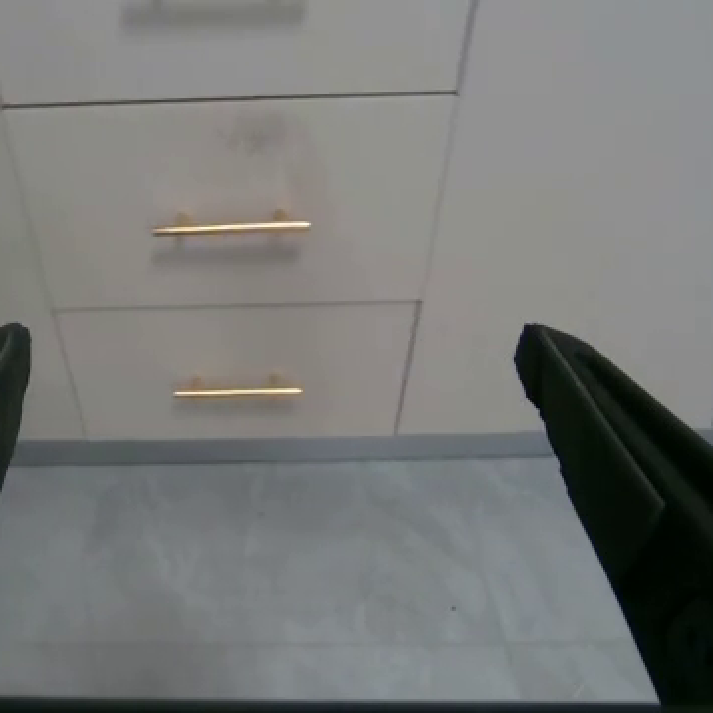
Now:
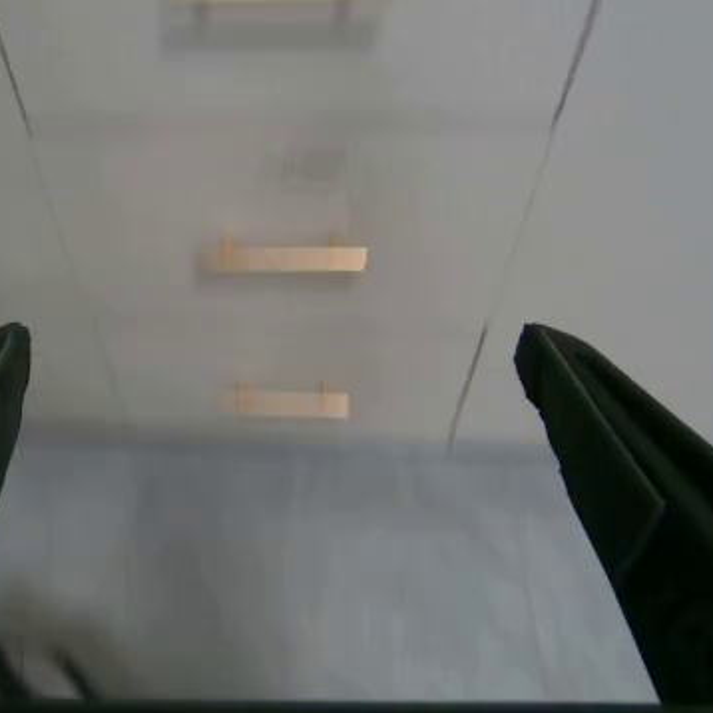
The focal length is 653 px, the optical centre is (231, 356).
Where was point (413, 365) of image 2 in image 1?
[356, 349]
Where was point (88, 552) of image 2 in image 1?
[46, 565]
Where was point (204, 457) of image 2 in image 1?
[161, 469]
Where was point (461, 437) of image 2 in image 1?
[405, 429]
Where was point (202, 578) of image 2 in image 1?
[164, 580]
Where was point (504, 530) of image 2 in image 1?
[455, 513]
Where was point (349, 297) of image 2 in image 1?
[294, 276]
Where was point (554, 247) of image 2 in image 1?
[468, 216]
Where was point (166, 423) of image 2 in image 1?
[123, 432]
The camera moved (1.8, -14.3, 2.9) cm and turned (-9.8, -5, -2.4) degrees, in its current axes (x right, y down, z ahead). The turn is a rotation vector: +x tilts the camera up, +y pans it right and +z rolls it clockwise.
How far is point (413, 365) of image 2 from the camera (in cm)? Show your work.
Match in image 1: (356, 349)
Lens distortion: small
Without the rotation = (356, 349) rotated by (9.8, 5, 2.4) degrees = (421, 241)
Shift in y = 241 - 365 = -124 px
Pixels from centre = 241 - 356 = -115 px
Depth = (focal length * move down - pixels from centre * move ahead) / shift = (653 * (-14.3) - (-115) * 2.9) / (-124) = (-9337.9 - (-333.5)) / (-124) = -9004.4 / (-124) = 72.6 cm
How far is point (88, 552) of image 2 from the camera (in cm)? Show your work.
Match in image 1: (46, 565)
Lens distortion: small
Without the rotation = (46, 565) rotated by (9.8, 5, 2.4) degrees = (106, 438)
Shift in y = 438 - 552 = -114 px
Pixels from centre = 438 - 356 = 82 px
Depth = (focal length * move down - pixels from centre * move ahead) / shift = (653 * (-14.3) - 82 * 2.9) / (-114) = (-9337.9 - 237.8) / (-114) = -9575.7 / (-114) = 84.0 cm
